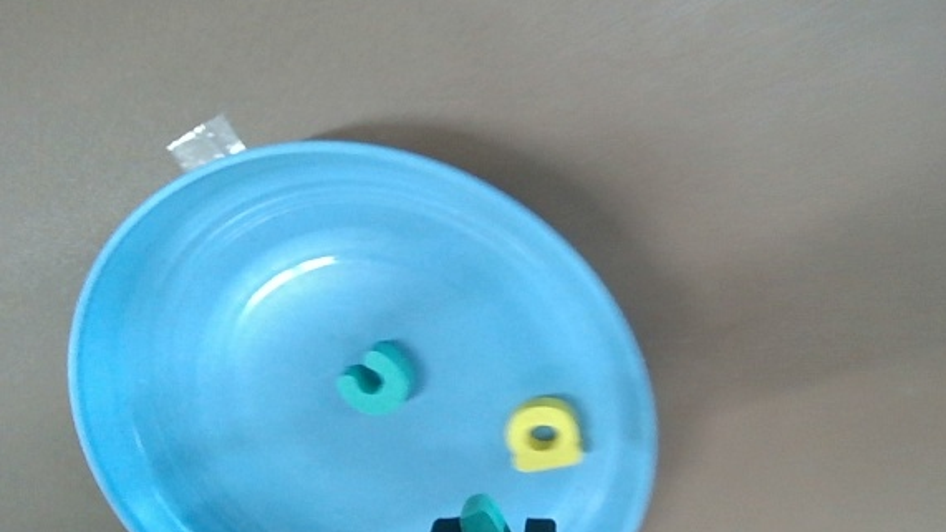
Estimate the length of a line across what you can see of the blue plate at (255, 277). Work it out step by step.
True size ~ 19.0 cm
Edge pixels: (77, 424), (629, 331)
Apparent size = sqrt((629 - 77)**2 + (424 - 331)**2) = 560 px
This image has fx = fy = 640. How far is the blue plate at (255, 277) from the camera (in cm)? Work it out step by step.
Depth = focal length * true size / apparent size = 640 * 19.0 / 560 = 21.7 cm
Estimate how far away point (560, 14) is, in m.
0.188
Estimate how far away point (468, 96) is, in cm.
19.8
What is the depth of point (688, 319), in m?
0.216
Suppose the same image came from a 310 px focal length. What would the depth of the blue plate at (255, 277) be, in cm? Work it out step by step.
Depth = focal length * true size / apparent size = 310 * 19.0 / 560 = 10.5 cm
